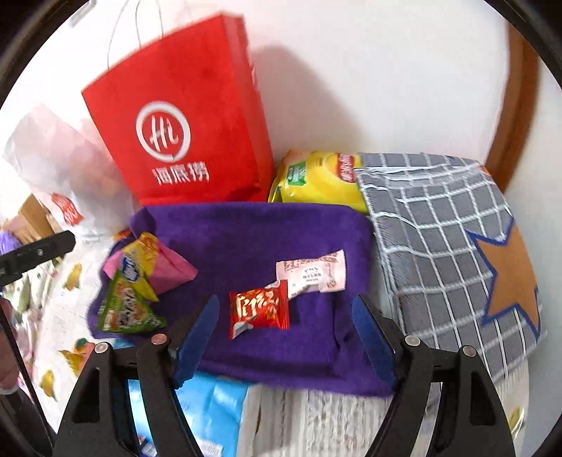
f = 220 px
1. what is distance of point (437, 240) to the camera
Use inches. Format: JSON
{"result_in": 8.7}
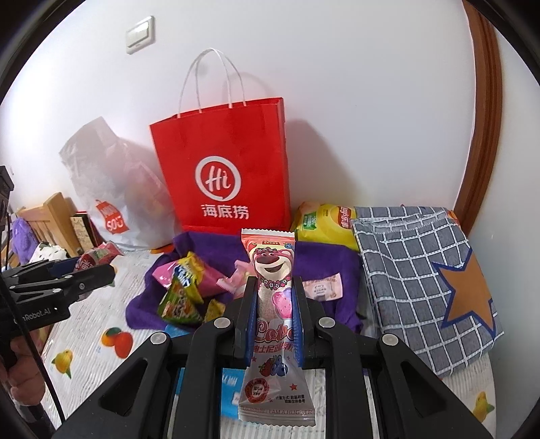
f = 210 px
2. what is distance of point (124, 240) to the camera
Use inches. Format: JSON
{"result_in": 15.8}
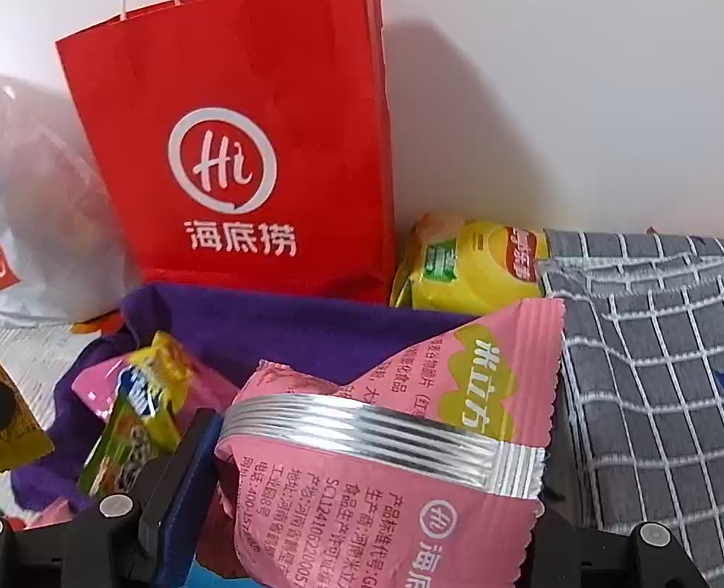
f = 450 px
3. what is distance of point (678, 503) to the camera
Use inches. Format: JSON
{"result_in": 8.5}
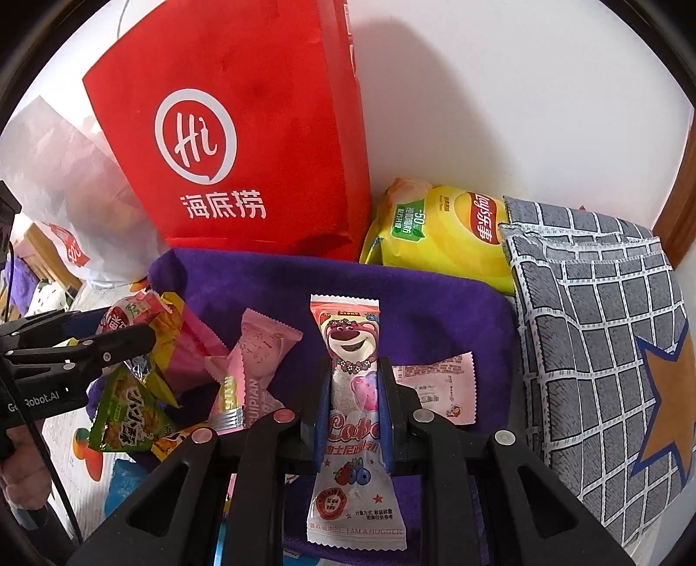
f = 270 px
4. what is distance of point (356, 220) to the camera
Use inches. Format: JSON
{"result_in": 8.1}
